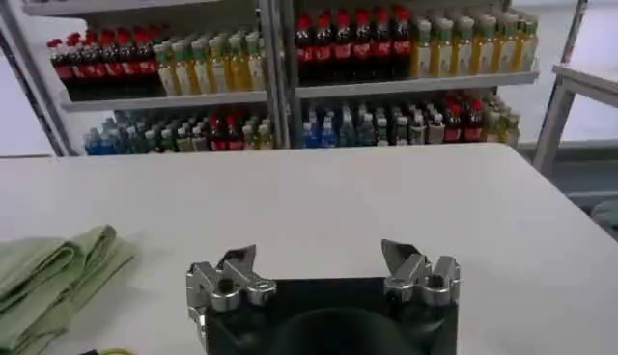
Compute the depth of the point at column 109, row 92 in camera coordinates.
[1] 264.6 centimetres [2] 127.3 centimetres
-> 2
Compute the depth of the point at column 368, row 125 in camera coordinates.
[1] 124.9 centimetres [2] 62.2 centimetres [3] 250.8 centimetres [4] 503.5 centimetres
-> 1
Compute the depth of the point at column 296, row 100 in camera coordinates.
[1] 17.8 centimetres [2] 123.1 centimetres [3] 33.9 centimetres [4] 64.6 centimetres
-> 2
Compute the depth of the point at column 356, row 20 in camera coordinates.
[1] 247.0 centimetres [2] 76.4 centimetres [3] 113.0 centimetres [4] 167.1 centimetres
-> 3
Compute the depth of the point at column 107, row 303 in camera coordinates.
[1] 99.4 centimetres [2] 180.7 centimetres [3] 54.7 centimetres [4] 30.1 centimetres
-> 4
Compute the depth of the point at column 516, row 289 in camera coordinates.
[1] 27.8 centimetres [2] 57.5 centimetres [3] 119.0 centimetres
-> 1
